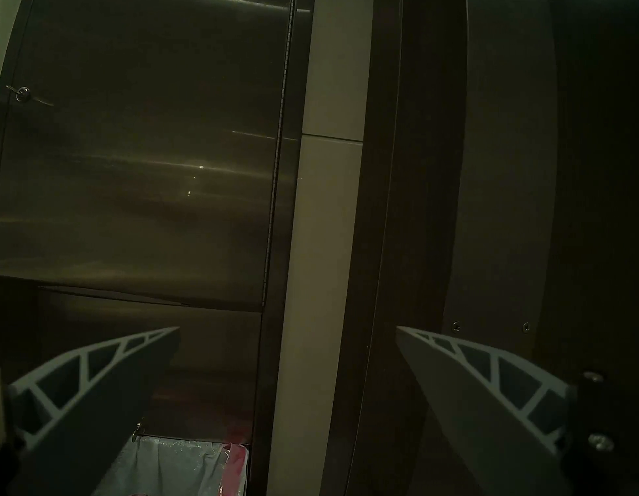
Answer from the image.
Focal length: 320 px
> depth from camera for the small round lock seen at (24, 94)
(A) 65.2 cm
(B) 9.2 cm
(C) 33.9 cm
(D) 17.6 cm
(C) 33.9 cm
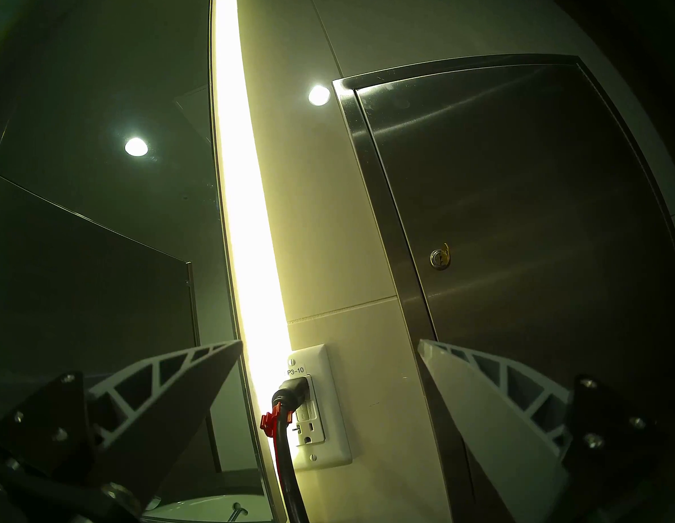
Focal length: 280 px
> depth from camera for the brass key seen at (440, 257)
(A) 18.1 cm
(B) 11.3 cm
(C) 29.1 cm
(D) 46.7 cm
(C) 29.1 cm
